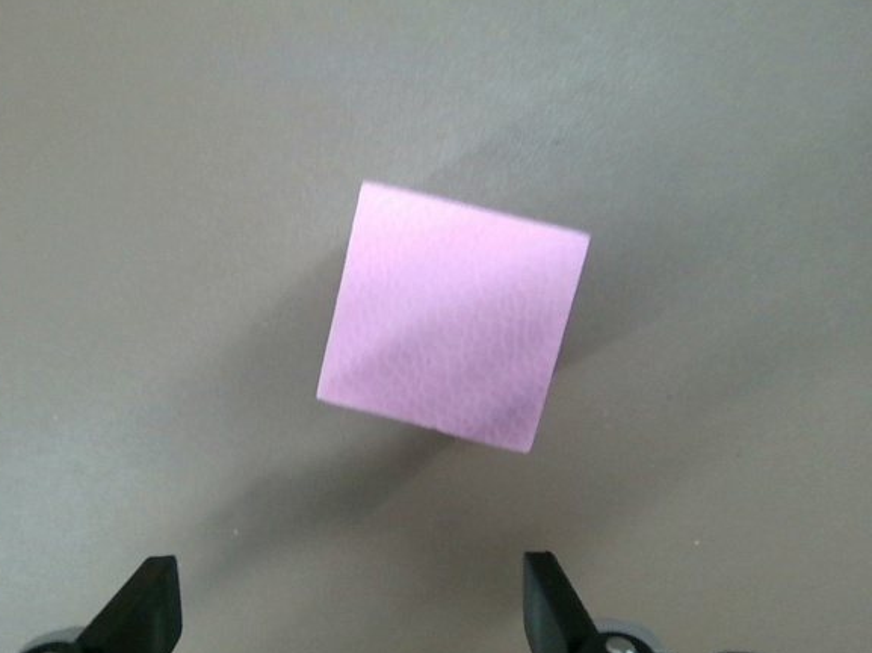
Question: Is the pale pink block small enough across to fit a 0.15 metres opening?
Answer: yes

Question: Depth reading at the pale pink block?
Answer: 0.155 metres

